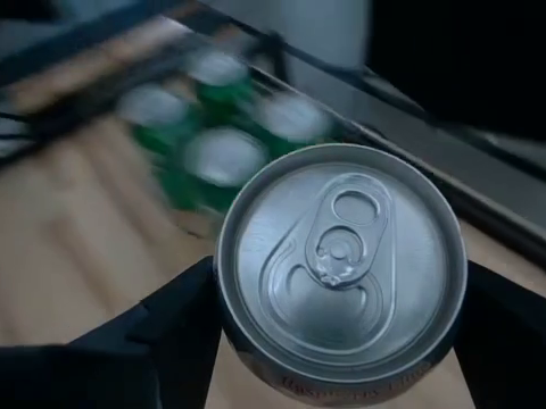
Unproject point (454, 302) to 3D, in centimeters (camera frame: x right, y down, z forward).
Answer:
(3.9, 2.1, 7.8)

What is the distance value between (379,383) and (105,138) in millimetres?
533

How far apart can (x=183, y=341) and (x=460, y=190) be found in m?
0.368

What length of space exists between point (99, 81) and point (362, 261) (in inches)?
24.34

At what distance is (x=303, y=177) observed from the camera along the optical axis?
90mm

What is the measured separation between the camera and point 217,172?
275 millimetres

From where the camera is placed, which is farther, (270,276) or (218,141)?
(218,141)

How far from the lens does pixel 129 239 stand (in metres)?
0.409

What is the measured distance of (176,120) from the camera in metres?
0.326

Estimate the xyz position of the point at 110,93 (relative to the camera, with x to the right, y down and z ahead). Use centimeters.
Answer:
(-24.0, -16.5, 56.2)

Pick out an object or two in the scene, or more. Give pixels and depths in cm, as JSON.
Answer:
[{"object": "silver-white can", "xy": [339, 261], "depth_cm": 8.0}]

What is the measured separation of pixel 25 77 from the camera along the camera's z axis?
64.3 centimetres

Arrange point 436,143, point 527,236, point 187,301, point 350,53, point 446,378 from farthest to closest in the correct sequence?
point 350,53, point 436,143, point 527,236, point 446,378, point 187,301

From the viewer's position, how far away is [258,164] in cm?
27.4

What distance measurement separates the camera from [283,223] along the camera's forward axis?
8.5 cm

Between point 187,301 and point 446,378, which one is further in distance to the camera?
point 446,378

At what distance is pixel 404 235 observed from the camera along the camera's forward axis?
0.276ft

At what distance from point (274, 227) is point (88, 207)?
0.423 metres
